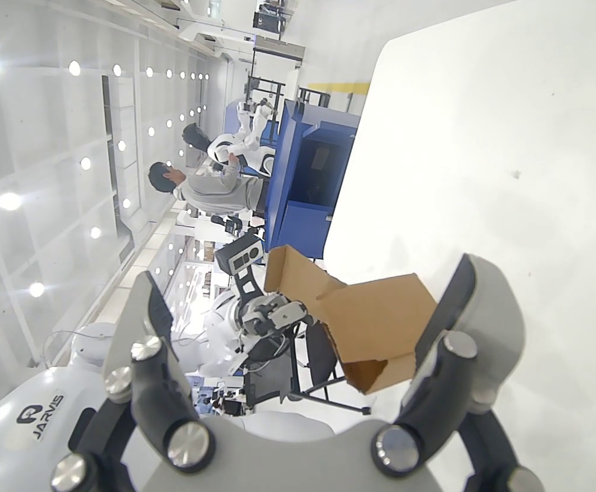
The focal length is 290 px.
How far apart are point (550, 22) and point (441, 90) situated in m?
0.17

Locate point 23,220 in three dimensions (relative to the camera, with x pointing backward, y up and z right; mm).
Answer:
(-3602, 362, -3767)

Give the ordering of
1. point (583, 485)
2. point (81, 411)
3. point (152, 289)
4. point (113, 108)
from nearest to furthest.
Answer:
point (152, 289) → point (583, 485) → point (81, 411) → point (113, 108)

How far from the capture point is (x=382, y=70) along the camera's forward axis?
0.65m

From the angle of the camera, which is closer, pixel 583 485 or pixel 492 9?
pixel 583 485

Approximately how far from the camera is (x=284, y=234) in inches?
51.73

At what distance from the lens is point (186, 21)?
6.18m

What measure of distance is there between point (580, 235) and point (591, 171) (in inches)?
2.10

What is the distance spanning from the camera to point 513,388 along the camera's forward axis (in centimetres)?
26.6

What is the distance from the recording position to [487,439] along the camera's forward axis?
7.2cm

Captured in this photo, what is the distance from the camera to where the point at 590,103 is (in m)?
0.24

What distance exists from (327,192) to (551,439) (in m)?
1.22

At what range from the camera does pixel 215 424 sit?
2.30 inches

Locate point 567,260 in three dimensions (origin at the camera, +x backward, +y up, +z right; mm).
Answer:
(-240, -12, 231)

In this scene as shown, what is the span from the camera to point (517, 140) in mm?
303

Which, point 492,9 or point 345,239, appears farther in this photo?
point 345,239

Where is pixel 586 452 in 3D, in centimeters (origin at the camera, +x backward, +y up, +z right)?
(-19.7, -15.6, 22.1)

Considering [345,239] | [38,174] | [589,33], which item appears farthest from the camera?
[38,174]

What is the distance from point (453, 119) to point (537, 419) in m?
0.37

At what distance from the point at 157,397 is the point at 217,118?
763.8 cm

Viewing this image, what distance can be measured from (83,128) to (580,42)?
238.56 inches

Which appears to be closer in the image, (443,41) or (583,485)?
(583,485)

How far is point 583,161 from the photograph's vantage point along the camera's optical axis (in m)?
0.24
